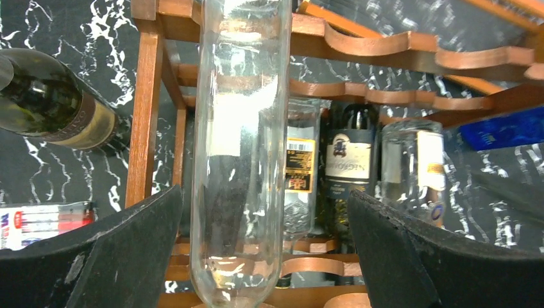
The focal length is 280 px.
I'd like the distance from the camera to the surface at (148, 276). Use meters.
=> 0.107 m
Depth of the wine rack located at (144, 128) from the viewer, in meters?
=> 0.185 m
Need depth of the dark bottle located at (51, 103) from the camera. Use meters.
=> 0.224 m
